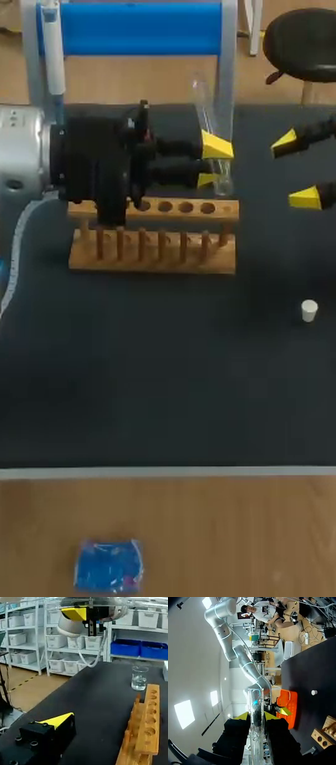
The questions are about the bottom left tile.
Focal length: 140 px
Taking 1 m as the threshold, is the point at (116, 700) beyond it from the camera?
No
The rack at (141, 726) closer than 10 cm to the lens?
No
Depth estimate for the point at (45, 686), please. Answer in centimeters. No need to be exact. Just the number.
228
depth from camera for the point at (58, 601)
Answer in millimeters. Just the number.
183
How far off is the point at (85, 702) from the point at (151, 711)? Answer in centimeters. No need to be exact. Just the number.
24
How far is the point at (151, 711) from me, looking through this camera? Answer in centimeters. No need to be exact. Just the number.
26
